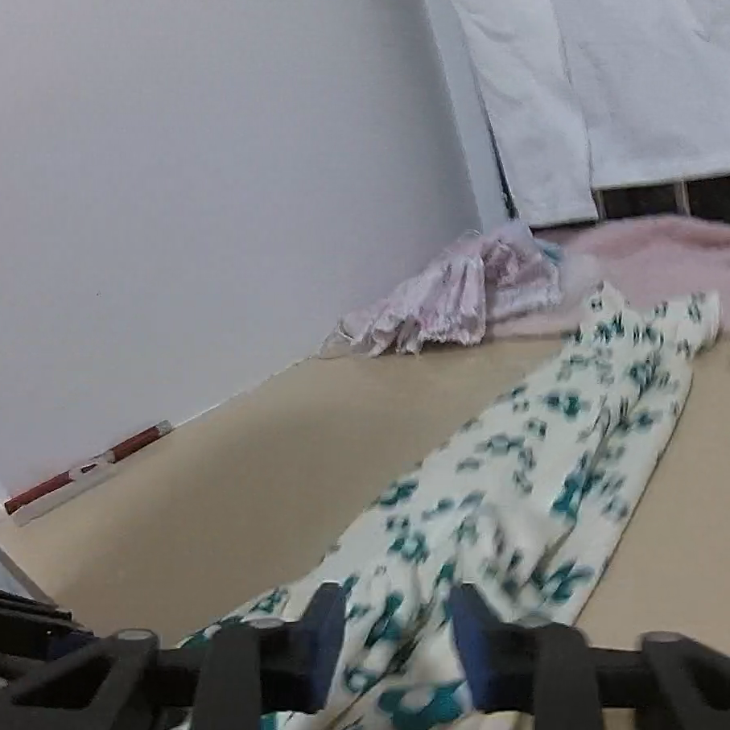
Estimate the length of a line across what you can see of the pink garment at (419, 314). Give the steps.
Real size ≈ 28.8 cm
Endpoints: (334, 356), (544, 254)
Apparent size = √((544 − 334)² + (356 − 254)²) = 233 px
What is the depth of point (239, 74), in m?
0.642
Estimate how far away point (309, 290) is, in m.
0.775
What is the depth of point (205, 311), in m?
0.659
